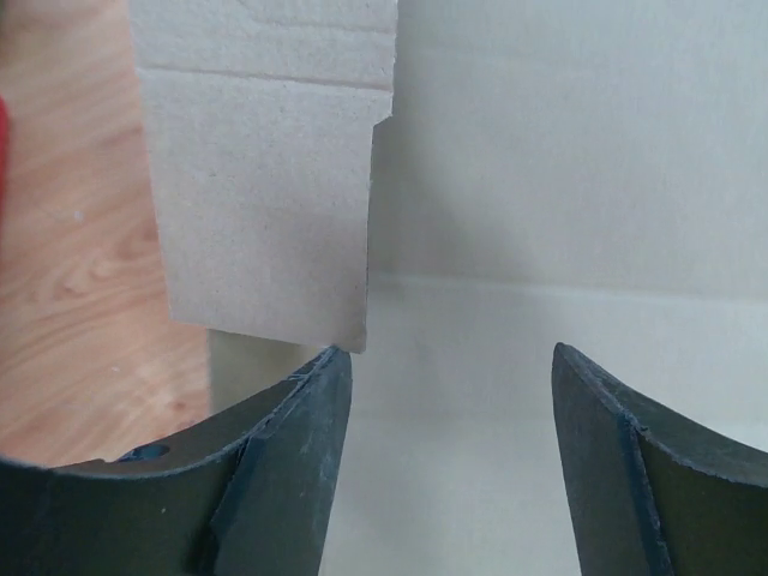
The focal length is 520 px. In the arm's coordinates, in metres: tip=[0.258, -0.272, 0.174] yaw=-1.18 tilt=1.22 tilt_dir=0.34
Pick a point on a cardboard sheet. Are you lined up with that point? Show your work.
Cardboard sheet: at (268, 72)
Spot straight below the gripper: (416, 411)
Offset right in the picture ≈ -0.047 m
Offset up in the picture ≈ 0.053 m
Picture right, in the arm's axes = (cos(yaw), sin(yaw)) = (cos(-1.18), sin(-1.18)) = (0.381, -0.925)
Picture up, in the arm's axes = (-sin(yaw), cos(yaw)) = (0.925, 0.381)
Move = offset right * picture right + offset up * picture up = -0.047 * (0.381, -0.925) + 0.053 * (0.925, 0.381) = (0.031, 0.064) m
Goal = tip + move = (0.258, -0.272) + (0.031, 0.064) = (0.289, -0.208) m
Distance to move = sqrt(0.031^2 + 0.064^2) = 0.071 m
Lined up (within 0.02 m)? 0.071 >= 0.02, so no
